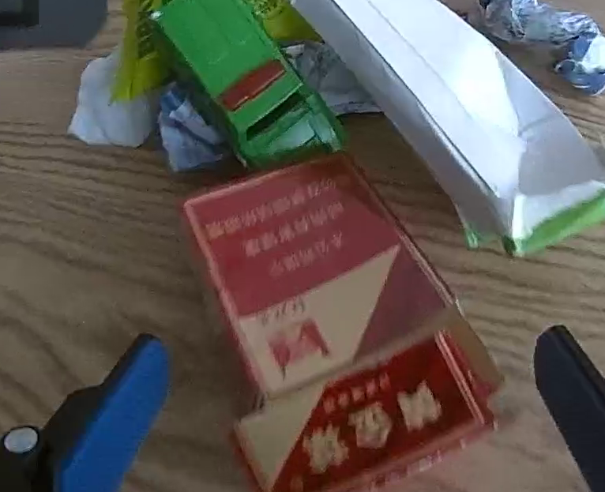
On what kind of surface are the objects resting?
A wood-grain tabletop

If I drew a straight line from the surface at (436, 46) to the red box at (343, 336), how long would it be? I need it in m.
0.083

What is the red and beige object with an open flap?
An empty-looking cigarette box

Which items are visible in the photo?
Red box, green box, white carton, crumpled wrappers, gripper jaws

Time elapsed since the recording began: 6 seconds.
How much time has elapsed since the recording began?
6 seconds have elapsed since the recording began.

